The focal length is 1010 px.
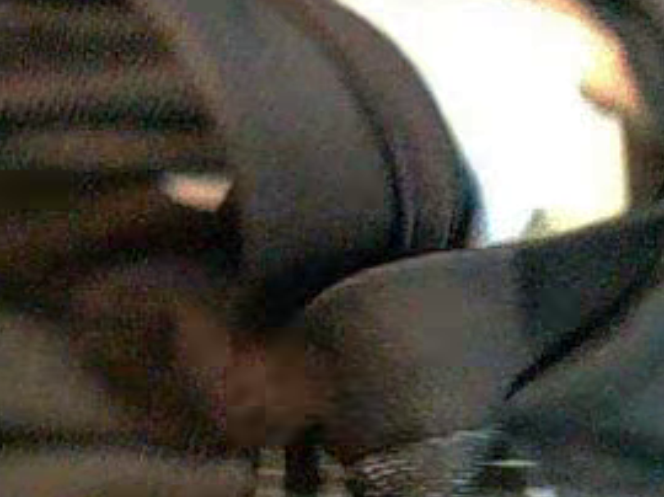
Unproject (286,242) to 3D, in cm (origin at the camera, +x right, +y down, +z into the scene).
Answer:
(-0.4, 0.0, 8.0)

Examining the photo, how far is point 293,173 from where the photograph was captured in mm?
79

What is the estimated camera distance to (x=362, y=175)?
0.082m

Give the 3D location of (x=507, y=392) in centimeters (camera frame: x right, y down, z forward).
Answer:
(1.5, 1.2, 8.5)

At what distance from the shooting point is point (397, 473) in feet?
0.257

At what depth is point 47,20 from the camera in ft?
0.325

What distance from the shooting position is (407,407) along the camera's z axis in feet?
0.259

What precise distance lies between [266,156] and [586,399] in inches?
1.53

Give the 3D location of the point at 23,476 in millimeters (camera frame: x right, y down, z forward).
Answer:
(-31, 23, 100)

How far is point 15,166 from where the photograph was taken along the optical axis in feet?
0.326

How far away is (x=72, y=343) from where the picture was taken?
119mm

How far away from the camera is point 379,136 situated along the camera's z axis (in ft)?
0.276

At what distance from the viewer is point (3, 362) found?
0.356ft

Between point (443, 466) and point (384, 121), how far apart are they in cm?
2.9
